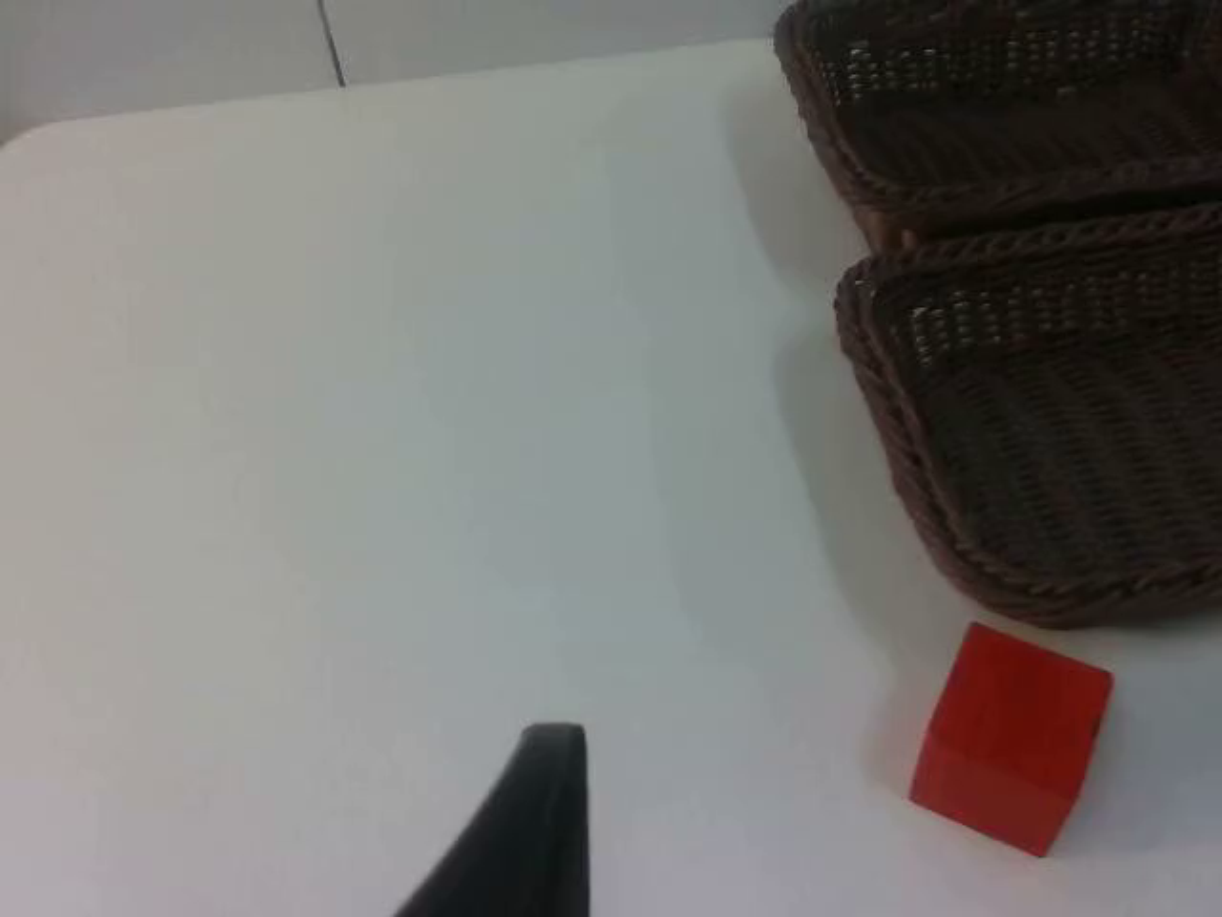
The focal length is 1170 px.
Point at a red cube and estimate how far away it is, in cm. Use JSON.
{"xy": [1016, 721], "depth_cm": 38.1}
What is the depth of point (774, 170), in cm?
65.6
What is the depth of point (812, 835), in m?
0.41
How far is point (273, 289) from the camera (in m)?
0.61
